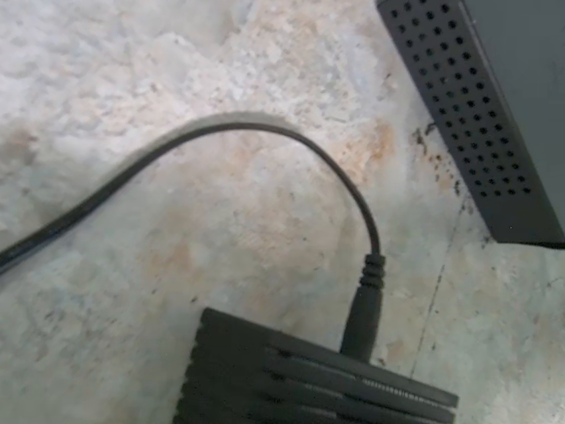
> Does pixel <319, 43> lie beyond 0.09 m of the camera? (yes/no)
Yes.
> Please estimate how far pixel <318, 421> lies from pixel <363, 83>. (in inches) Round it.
Looks like 4 in.
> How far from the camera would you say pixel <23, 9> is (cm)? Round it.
The depth is 9 cm.
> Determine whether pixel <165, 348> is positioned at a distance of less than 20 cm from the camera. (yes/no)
Yes.
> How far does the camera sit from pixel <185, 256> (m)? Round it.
Estimated at 0.10 m.
